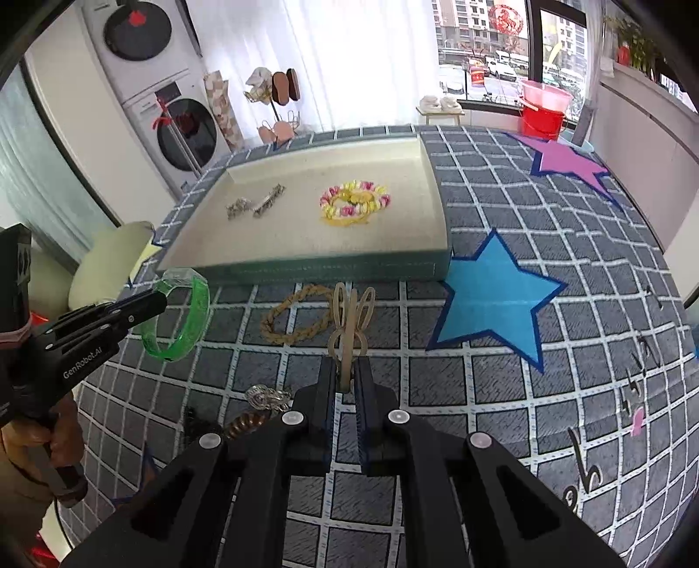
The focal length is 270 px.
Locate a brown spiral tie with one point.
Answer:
(244,424)

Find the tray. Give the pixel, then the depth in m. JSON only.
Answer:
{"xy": [332, 267], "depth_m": 0.201}

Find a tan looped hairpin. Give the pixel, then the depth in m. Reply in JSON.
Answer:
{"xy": [349, 315], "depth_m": 0.140}

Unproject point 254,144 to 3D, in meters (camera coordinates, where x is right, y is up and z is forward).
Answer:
(-0.696, 1.219, 1.803)

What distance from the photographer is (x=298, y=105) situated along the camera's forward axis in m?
1.503

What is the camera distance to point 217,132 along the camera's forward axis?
4.689 ft

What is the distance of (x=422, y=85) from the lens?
1.249 metres

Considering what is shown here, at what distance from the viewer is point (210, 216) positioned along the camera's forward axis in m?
0.324

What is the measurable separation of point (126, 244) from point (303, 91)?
5.153 feet

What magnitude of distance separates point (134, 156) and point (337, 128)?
1.387m

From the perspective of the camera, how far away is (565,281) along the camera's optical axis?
0.563ft

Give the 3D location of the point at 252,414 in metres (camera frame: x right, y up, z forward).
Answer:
(-0.062, -0.080, 0.167)

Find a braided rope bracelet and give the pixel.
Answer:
(297, 321)

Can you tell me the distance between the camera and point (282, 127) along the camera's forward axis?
1484 mm

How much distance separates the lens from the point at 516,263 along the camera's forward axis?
7.59 inches

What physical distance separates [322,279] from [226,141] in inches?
74.22

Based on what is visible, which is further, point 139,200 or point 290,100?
point 290,100

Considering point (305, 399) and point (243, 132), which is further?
point (243, 132)

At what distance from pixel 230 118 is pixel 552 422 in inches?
82.20

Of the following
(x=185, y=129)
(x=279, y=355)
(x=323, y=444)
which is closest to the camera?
(x=323, y=444)

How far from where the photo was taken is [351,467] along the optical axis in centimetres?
13.9

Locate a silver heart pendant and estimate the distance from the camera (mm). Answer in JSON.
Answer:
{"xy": [262, 398], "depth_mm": 172}
